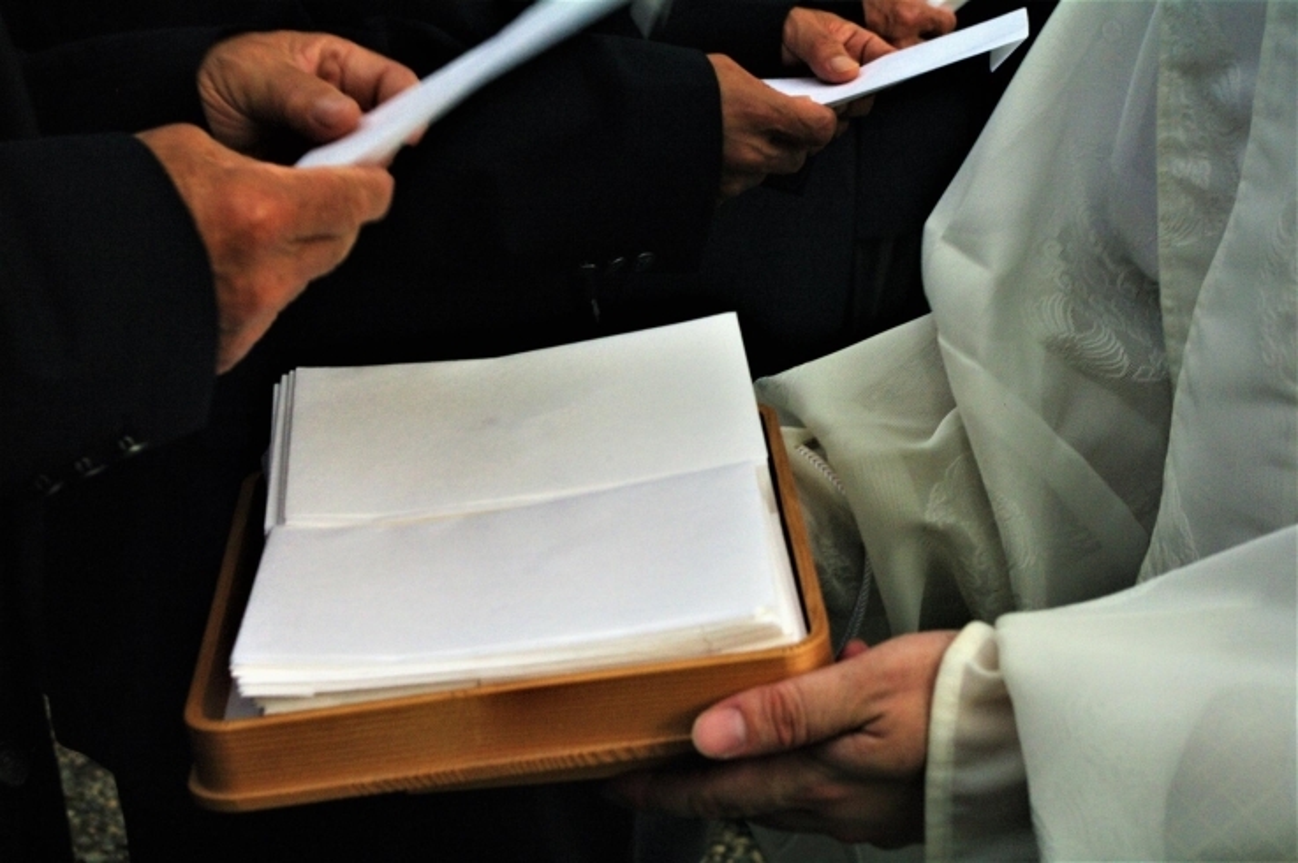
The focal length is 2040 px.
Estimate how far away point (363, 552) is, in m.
0.848
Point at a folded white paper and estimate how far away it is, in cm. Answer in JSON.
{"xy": [516, 522], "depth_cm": 85.7}
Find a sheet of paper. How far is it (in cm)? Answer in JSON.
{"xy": [516, 587], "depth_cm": 81.5}
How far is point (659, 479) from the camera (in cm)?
86.9
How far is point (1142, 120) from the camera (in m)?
0.944
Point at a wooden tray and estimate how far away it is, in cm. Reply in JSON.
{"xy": [465, 714], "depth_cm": 78.7}
